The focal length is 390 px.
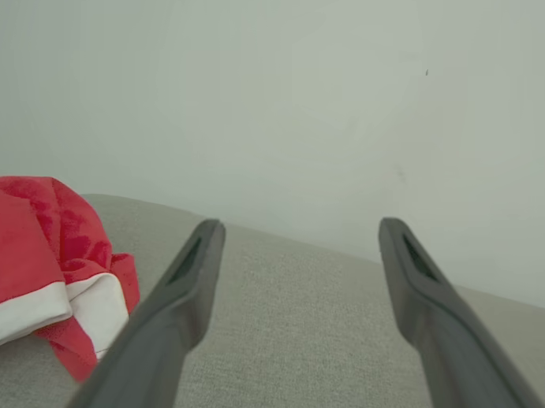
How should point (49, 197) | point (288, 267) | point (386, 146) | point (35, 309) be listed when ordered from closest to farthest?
point (35, 309)
point (49, 197)
point (288, 267)
point (386, 146)

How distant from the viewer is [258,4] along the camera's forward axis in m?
0.55

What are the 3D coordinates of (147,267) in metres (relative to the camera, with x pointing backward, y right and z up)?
(-0.351, -0.109, -0.055)

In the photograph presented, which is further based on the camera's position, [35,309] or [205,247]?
[35,309]

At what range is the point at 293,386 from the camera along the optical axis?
10.57 inches

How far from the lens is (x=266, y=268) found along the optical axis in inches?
15.44

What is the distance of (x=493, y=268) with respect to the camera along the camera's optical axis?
2.243 feet

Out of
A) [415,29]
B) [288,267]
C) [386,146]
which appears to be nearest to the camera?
[288,267]

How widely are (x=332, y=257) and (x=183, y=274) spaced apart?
38.4 cm

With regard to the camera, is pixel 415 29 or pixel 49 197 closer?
pixel 49 197

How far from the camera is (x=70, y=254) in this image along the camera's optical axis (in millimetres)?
295

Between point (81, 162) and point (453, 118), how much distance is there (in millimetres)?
616

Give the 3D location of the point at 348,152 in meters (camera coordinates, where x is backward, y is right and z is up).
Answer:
(-0.623, 0.122, 0.083)

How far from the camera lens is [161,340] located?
73 mm

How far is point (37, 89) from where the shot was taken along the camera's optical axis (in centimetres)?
63.1

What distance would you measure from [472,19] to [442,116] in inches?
5.72

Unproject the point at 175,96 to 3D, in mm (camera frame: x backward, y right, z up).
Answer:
(-614, -154, 170)

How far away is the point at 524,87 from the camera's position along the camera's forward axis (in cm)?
56.0

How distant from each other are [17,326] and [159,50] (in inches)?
18.80

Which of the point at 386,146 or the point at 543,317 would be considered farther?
the point at 386,146

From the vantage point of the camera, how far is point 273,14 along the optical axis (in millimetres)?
553

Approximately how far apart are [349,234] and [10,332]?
536mm

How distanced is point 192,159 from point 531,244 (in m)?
0.60
